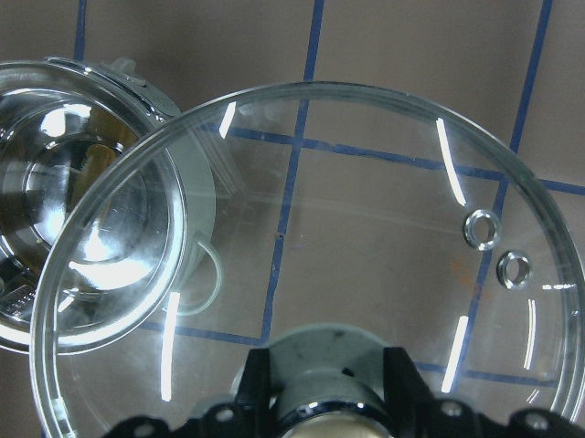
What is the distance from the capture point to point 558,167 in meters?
0.467

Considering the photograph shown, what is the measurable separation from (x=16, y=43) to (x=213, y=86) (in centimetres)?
20.7

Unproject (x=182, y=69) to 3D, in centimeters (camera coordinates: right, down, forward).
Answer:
(-11.7, -15.6, 44.4)

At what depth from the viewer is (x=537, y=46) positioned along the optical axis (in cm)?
44.5

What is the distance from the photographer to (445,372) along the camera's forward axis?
0.510 m

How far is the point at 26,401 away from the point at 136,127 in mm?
395

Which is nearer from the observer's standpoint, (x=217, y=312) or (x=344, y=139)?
(x=344, y=139)

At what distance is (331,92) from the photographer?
187mm

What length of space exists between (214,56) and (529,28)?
33.1 centimetres

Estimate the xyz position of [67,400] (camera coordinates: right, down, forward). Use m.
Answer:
(-0.101, 0.081, 0.188)

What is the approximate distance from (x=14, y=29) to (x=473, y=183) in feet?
1.653

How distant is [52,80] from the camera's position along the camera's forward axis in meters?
0.327

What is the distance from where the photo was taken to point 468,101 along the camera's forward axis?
454 millimetres

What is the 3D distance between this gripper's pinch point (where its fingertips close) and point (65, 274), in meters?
0.116

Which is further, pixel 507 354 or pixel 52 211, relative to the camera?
pixel 507 354

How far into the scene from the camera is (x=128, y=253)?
376mm

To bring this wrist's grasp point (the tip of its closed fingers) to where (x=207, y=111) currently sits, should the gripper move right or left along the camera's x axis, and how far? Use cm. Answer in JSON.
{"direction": "left", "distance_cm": 4.7}

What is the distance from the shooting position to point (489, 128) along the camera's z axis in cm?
45.9

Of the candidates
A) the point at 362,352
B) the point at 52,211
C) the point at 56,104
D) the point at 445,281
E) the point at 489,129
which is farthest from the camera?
the point at 445,281

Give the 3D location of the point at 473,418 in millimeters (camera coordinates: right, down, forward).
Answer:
(45, 50, 107)

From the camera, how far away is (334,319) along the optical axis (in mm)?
495

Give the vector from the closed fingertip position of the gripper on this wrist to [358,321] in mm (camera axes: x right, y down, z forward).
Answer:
(63, 62, 336)

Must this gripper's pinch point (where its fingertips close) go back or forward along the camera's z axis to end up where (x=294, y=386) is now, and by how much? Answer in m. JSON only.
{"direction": "back", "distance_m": 0.022}

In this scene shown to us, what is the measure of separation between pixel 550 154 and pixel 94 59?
1.636ft

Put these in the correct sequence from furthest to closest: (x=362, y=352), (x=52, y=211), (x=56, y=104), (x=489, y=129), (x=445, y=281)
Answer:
(x=445, y=281) > (x=489, y=129) > (x=52, y=211) > (x=56, y=104) > (x=362, y=352)

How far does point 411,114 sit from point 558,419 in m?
0.130

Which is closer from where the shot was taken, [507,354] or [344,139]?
[344,139]
